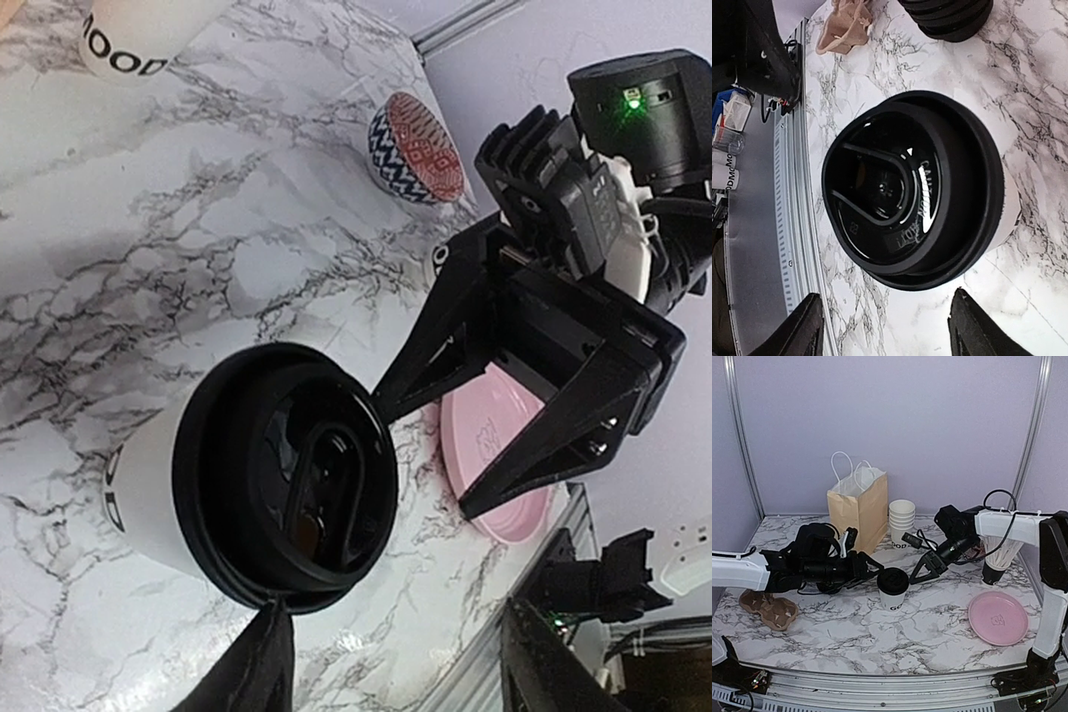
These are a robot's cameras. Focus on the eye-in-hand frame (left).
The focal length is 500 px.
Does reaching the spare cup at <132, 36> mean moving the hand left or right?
left

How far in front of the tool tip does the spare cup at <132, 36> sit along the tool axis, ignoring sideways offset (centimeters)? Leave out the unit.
21

